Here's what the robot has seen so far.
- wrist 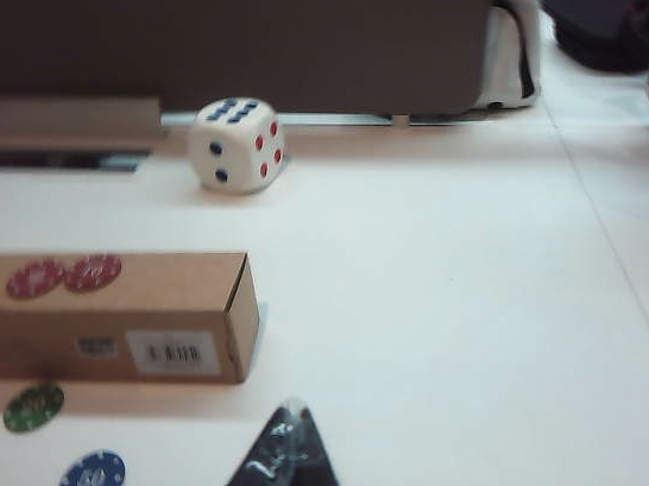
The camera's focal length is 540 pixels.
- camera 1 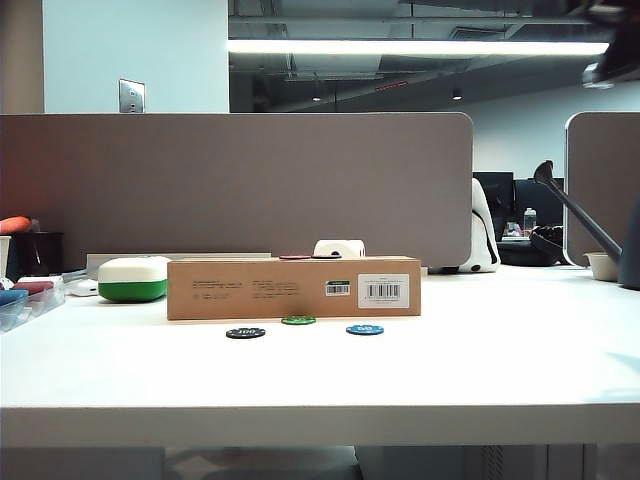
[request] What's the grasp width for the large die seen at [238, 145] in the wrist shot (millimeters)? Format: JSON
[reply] {"answer_mm": 109}
